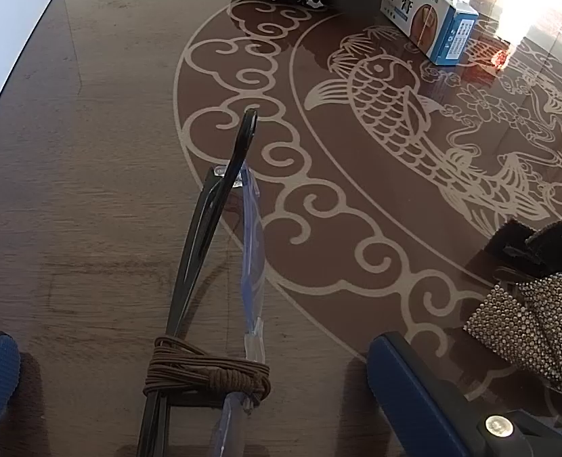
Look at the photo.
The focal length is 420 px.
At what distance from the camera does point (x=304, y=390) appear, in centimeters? 11.4
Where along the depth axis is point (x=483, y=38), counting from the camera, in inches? 11.0
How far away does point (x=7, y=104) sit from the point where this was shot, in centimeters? 15.8
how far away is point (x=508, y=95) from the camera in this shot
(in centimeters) 23.3
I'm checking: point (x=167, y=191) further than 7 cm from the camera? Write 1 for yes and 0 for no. 1
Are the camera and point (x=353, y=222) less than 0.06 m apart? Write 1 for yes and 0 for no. 0
